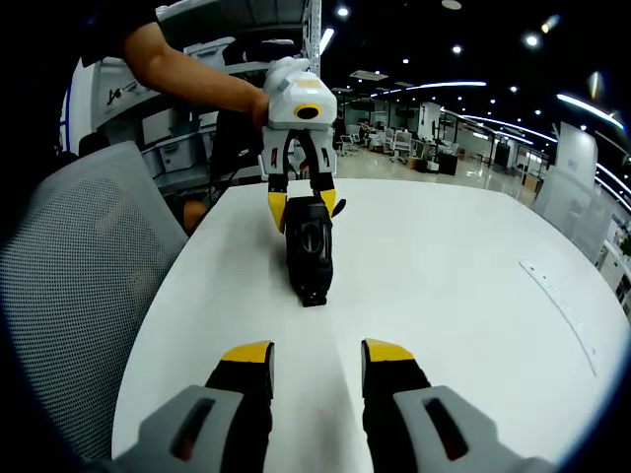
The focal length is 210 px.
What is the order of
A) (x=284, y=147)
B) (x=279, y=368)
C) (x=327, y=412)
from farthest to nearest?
(x=284, y=147)
(x=279, y=368)
(x=327, y=412)

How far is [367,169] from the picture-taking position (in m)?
3.68

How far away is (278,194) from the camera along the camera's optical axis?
0.23 m

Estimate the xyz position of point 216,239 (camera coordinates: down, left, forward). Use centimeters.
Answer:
(-0.6, 16.4, 30.6)

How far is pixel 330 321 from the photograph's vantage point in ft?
0.61

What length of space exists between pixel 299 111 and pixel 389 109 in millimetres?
6348

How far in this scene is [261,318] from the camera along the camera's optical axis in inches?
7.40

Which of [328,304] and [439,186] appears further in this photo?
[439,186]

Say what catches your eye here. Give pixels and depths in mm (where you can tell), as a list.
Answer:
- tape measure (308, 247): 199 mm
- grey mesh chair (80, 286)

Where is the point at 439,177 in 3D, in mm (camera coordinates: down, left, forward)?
(-1379, -2501, 3680)

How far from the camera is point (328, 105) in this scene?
189mm

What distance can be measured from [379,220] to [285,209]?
20.2 cm

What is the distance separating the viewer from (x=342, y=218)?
14.58 inches

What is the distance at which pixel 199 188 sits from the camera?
1.04m

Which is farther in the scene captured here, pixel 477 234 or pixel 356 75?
pixel 356 75

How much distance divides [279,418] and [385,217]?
355 millimetres

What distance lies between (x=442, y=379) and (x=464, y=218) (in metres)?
0.40

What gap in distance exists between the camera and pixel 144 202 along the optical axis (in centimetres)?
22.5
